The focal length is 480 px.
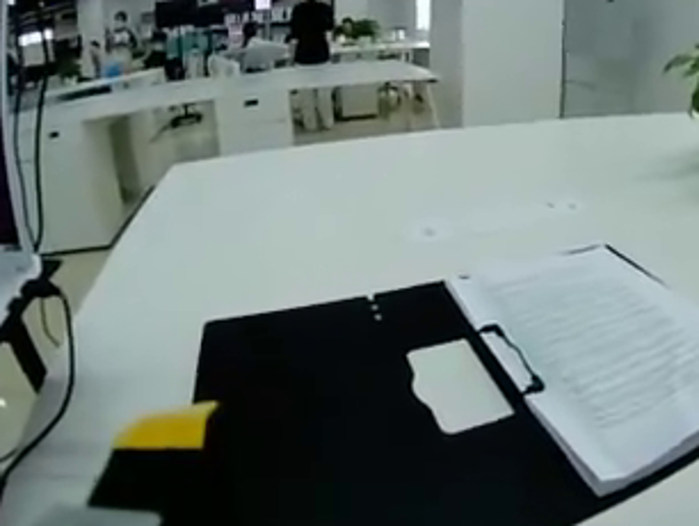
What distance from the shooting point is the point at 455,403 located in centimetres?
36.2

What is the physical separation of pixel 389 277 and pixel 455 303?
9.4 centimetres

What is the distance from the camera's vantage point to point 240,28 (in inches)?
181.01

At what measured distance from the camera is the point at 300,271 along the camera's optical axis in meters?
0.594

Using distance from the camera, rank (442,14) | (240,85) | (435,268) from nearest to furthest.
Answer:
(435,268), (240,85), (442,14)

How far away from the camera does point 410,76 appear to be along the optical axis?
2483 mm

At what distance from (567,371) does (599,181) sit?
0.528 m

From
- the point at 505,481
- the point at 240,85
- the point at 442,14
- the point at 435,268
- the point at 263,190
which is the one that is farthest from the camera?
the point at 442,14

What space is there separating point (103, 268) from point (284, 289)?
31.2 cm

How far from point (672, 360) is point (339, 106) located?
16.090 ft

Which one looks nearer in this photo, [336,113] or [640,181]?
[640,181]

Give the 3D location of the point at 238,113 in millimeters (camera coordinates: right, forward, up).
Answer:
(-593, 2326, 718)

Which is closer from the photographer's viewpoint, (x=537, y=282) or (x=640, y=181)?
(x=537, y=282)

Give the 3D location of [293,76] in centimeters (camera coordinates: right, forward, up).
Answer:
(-37.4, 269.2, 106.3)

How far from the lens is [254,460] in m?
0.342

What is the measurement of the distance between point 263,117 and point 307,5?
7.961ft

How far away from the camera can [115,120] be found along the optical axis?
2.910m

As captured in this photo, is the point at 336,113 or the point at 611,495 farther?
the point at 336,113

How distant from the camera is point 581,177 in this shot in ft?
2.549

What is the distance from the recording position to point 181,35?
16.502 feet

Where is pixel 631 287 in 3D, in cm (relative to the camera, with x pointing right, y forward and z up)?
(28.9, 43.9, -3.3)

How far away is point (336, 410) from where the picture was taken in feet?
1.246

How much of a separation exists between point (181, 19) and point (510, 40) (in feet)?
13.511
